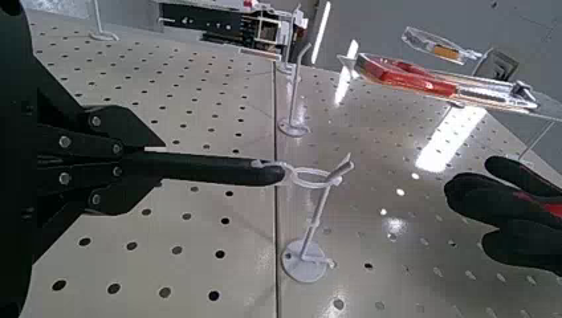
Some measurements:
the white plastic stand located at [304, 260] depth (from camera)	20.4 cm
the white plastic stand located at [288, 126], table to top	6.4 cm
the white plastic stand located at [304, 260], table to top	8.7 cm
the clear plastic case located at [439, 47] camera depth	42.4 cm
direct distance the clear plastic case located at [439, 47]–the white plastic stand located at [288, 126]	27.6 cm
